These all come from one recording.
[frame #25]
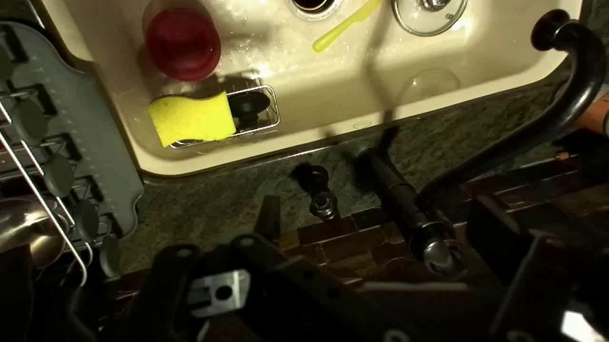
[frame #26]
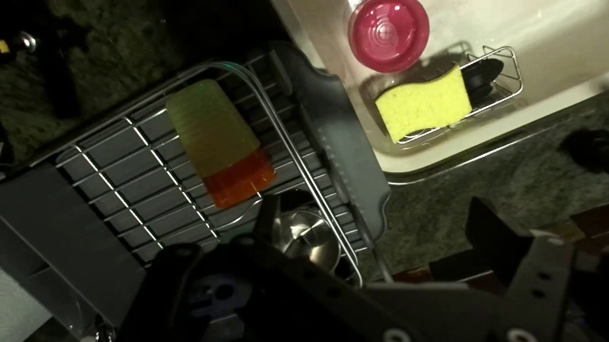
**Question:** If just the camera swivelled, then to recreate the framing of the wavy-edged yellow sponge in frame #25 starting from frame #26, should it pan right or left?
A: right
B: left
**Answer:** A

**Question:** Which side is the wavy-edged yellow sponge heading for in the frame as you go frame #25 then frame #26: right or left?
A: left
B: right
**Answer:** B

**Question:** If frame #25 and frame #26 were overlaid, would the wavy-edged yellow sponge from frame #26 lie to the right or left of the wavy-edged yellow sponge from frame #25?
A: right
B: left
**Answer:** A

